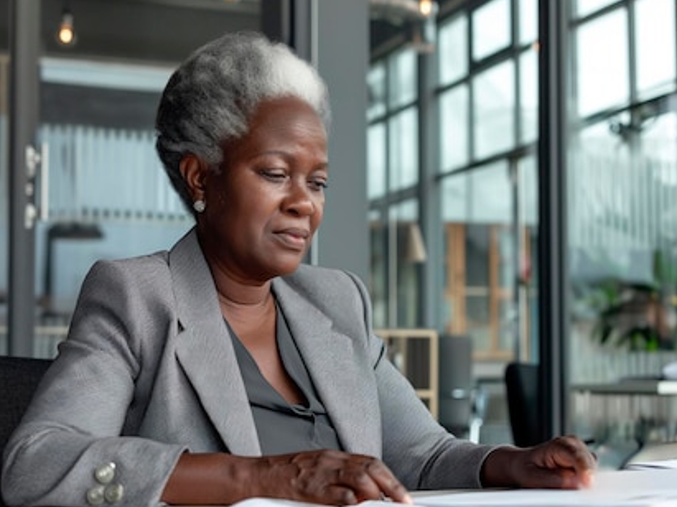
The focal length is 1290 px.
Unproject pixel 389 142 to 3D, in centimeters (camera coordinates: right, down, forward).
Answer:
(26, -57, 665)

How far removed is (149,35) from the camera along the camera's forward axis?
6.34 metres

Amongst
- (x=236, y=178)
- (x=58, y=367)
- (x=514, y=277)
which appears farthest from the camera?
(x=514, y=277)

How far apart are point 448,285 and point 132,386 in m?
4.72

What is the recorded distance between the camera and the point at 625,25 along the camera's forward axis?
572 centimetres

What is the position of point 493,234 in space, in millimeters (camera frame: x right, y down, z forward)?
(760, -93, 6300)

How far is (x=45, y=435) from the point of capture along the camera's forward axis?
5.11 feet

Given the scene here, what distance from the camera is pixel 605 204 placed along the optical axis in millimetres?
5825

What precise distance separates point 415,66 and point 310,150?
4.70 m

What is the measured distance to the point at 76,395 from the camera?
5.47 ft

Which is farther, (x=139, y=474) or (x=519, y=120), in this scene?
(x=519, y=120)

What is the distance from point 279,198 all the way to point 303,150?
0.28ft

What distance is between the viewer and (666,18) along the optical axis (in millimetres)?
5484

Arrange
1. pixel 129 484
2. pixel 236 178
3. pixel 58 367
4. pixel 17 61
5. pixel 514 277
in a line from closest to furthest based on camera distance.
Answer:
pixel 129 484 < pixel 58 367 < pixel 236 178 < pixel 17 61 < pixel 514 277

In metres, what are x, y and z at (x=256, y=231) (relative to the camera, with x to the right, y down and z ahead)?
(-0.13, -0.04, 2.04)

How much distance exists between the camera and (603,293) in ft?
19.0

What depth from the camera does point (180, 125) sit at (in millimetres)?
2125

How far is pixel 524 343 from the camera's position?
6134 millimetres

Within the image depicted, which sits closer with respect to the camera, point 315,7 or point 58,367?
point 58,367

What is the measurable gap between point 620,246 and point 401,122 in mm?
1462

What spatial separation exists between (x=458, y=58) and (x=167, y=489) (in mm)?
5401

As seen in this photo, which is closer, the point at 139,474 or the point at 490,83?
the point at 139,474

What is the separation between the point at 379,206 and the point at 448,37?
96 cm
